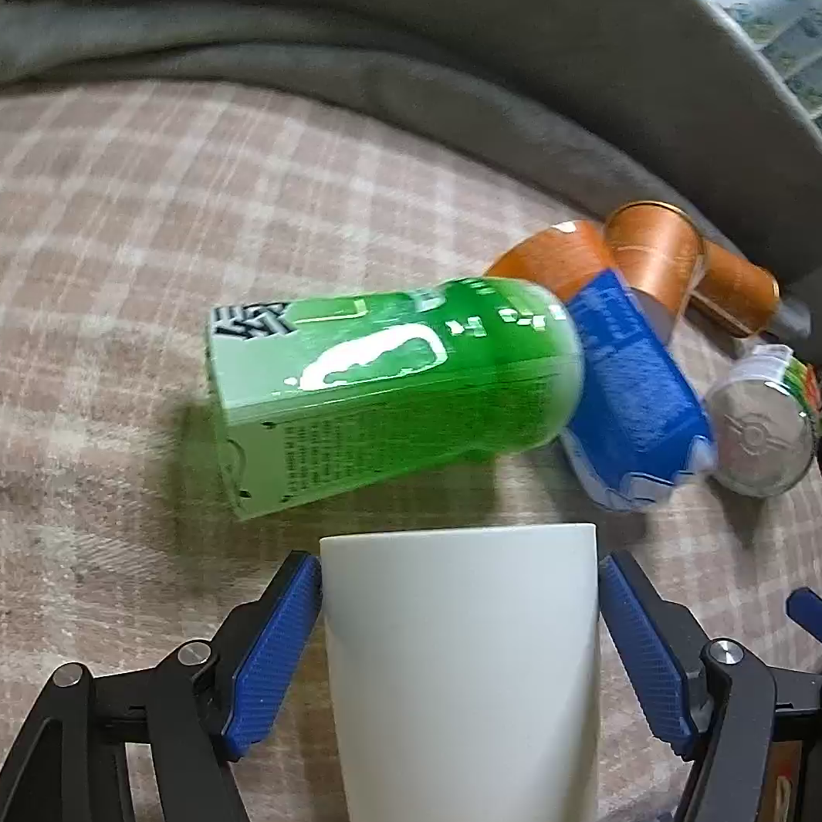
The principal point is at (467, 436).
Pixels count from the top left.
pos of the white plastic cup relative to cam, x right, y down, z forward, in centimetres
(0.0, 4.0, 8.7)
In centimetres, what is the displacement from the camera's optical center to the green bottle? Use the axes x right, y down, z forward.
(-3.1, -0.9, 11.3)
